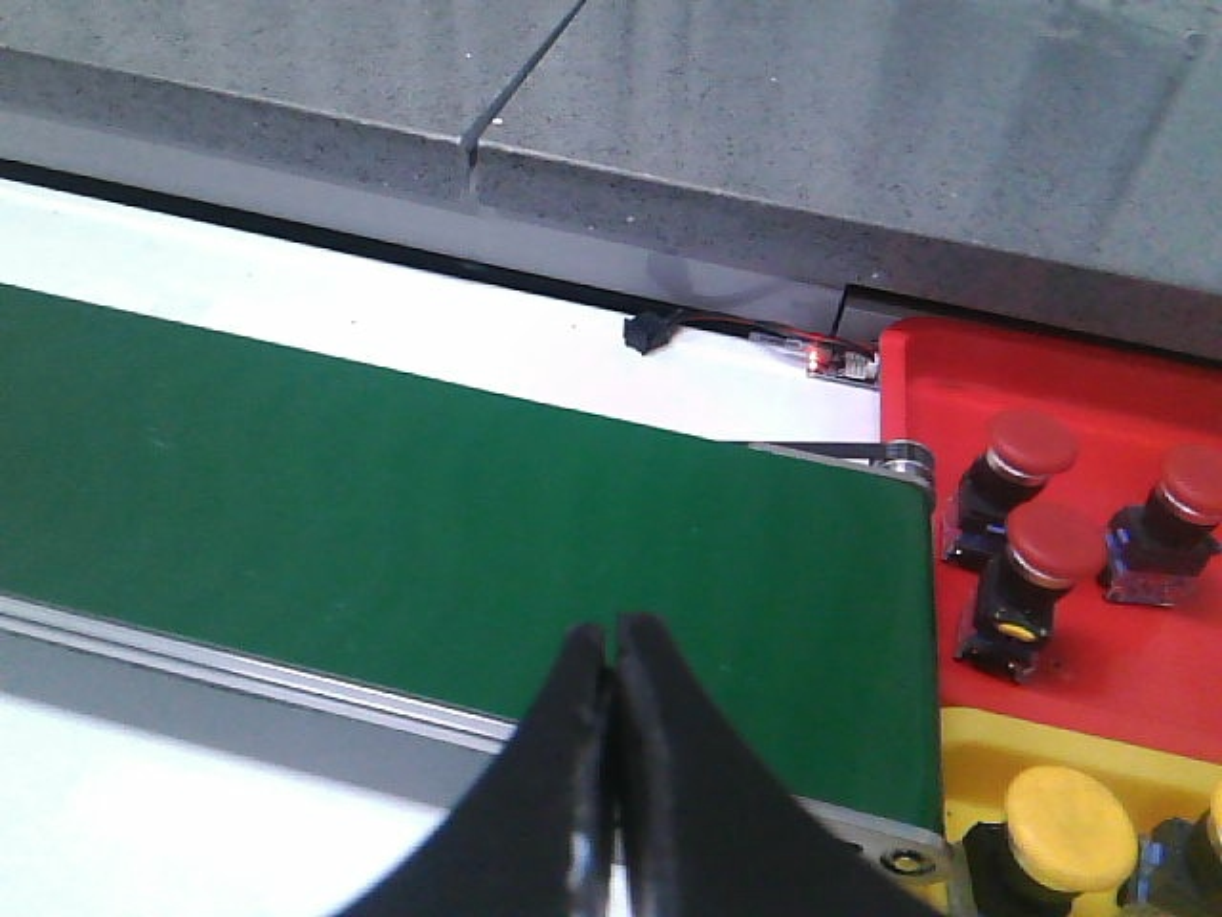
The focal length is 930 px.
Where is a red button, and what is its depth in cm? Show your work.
Location: (1028, 440)
Endpoints: (990, 443), (1075, 443)
Size in the image = 1075 - 990 = 85 px
Real size ≈ 3.6 cm
Depth = focal length × real size / size in the image = 930 × 3.6 / 85 = 39.4 cm
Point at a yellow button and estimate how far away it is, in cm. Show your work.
Location: (1072, 830)
Endpoints: (1009, 829), (1133, 829)
Size in the image = 1133 - 1009 = 124 px
Real size ≈ 3.7 cm
Depth = focal length × real size / size in the image = 930 × 3.7 / 124 = 27.8 cm
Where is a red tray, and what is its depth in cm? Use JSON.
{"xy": [1131, 673], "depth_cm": 41.4}
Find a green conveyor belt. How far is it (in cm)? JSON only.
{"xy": [409, 533], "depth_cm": 35.0}
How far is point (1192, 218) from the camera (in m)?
0.531
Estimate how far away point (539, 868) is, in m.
0.066
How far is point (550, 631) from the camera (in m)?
0.325
